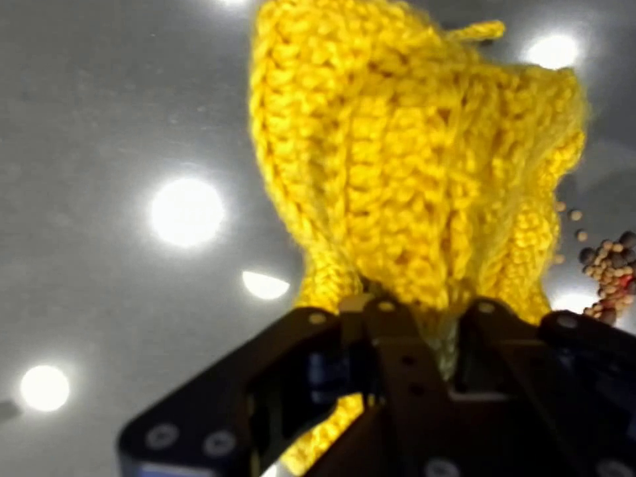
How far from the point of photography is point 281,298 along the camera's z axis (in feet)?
0.988

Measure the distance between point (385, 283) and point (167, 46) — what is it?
0.727ft

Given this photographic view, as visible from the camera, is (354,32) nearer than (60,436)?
Yes

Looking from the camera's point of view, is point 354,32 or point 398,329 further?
point 354,32

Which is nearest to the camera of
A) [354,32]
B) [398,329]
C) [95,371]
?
[398,329]

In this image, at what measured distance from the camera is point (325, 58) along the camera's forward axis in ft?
0.459

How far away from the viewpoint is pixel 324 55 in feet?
0.459

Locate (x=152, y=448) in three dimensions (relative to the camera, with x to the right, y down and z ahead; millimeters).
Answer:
(-27, 35, 81)

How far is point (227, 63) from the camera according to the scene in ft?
0.930

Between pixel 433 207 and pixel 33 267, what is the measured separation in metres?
0.281

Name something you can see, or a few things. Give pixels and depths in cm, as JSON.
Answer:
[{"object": "cloth", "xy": [409, 173], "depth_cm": 13.1}]

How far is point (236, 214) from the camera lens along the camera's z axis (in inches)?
11.64

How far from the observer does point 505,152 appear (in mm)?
136

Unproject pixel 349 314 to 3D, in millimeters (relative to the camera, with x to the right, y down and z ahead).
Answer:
(9, 21, 131)

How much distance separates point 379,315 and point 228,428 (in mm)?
51

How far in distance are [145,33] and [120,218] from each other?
111 millimetres

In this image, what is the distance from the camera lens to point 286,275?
0.299 meters

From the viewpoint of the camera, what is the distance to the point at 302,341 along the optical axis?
0.362 feet
